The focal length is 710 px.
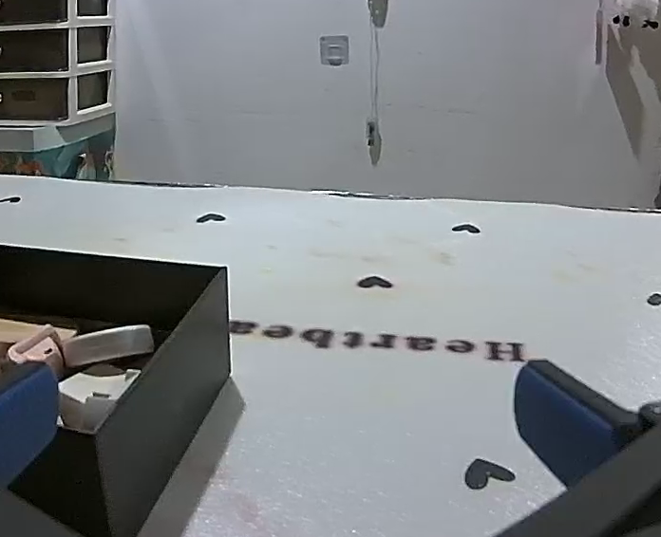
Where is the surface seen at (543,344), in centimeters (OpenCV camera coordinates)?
(14.2, 5.3, 45.8)

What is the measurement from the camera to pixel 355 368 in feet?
1.411

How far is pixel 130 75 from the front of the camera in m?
1.402

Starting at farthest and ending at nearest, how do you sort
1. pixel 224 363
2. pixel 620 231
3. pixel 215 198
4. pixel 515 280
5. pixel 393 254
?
pixel 215 198 → pixel 620 231 → pixel 393 254 → pixel 515 280 → pixel 224 363

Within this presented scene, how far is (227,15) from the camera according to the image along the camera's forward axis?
4.356 ft

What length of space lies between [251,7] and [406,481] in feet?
3.865

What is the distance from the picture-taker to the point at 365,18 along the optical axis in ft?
4.211

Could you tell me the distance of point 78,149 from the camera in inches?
51.10

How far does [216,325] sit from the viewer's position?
37.7 cm

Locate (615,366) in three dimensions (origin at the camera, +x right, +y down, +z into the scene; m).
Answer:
(0.182, 0.066, 0.425)

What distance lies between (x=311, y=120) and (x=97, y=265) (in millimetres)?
1012

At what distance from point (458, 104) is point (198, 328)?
41.93 inches

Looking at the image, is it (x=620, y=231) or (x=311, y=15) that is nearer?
(x=620, y=231)

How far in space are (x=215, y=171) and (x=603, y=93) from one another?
0.794m

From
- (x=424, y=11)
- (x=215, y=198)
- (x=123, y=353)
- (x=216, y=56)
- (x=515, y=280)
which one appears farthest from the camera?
(x=216, y=56)

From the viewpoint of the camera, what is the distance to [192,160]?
1.439m

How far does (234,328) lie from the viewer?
0.478m

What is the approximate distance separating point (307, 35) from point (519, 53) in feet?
1.349

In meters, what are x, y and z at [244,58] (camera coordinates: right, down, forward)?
(-0.169, -0.416, 1.353)

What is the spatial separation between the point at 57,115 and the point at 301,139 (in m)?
0.479

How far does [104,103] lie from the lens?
1369 millimetres

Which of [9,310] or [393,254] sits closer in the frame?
[9,310]

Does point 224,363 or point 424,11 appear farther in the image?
point 424,11
